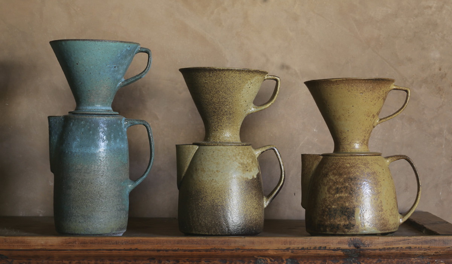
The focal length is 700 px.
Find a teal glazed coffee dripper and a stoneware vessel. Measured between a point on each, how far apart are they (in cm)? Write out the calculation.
Teal glazed coffee dripper: pixel (96, 70), depth: about 95.0 cm
Stoneware vessel: pixel (92, 173), depth: about 94.2 cm
Gap across the image: about 13.8 cm
Depth gap = 95.0 - 94.2 = 0.8 cm
Total distance = sqrt(gap across the image^2 + depth gap^2) = sqrt(13.8^2 + 0.8^2) = 13.8 cm
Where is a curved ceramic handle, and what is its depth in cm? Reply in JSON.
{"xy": [151, 145], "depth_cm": 99.9}
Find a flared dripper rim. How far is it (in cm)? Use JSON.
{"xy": [348, 79], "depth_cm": 95.5}
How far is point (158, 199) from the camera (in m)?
1.173
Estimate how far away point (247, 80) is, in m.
0.971
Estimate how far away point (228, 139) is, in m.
0.984
